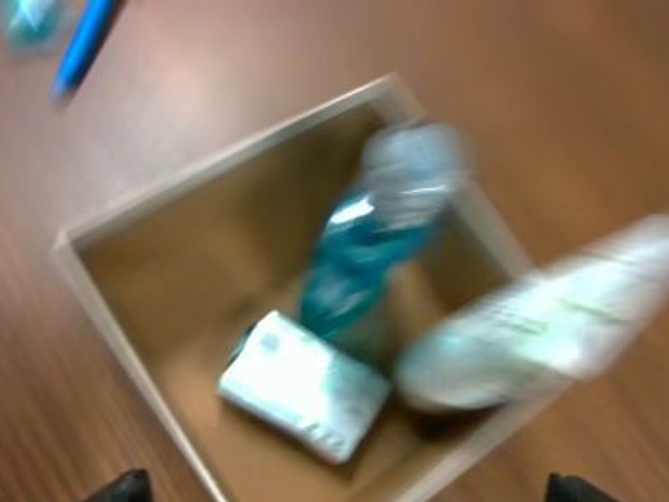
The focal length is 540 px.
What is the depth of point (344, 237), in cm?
22.7
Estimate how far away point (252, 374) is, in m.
0.31
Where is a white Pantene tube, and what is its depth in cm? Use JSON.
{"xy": [544, 331], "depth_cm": 18.1}
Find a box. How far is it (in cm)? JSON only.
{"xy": [181, 264], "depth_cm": 33.6}
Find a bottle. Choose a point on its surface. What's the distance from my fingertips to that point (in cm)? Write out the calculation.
Where the fingertips would meet: at (362, 497), depth ≈ 9.5 cm
Bottle: at (414, 172), depth ≈ 19.1 cm
Forward = object depth − fingertip depth = 19.1 − 9.5 = 9.6 cm
Right of the fingertips ≈ 1.8 cm
Down from the fingertips ≈ -7.9 cm
Total distance = √(forward² + right² + down²) = √(9.6² + 1.8² + (-7.9)²) = 12.6 cm
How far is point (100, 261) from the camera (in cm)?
27.2
